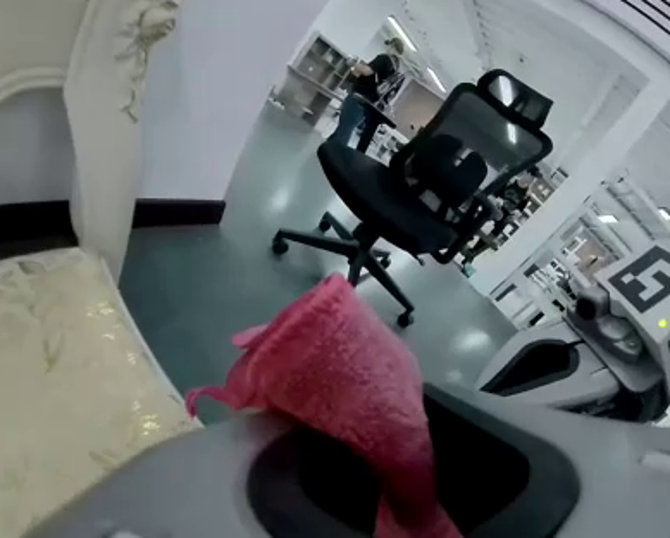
From the camera, how far is the point at (464,150)?

About 98.1 cm

So how far away from us is the point at (355,445) in this picture?

About 7.9 cm

I'd like the distance from the camera to the point at (405,150).

About 110.9 cm

How far does the black office chair at (431,175) lie from the point of view of this shot?

About 105.6 cm

Which is at less depth: the point at (307,166) or the point at (453,302)?

The point at (453,302)

whether the point at (588,114) is farther from the viewer than the point at (440,352)

Yes

Next, the distance between the black office chair at (431,175) and the point at (440,352).

About 82.6 cm

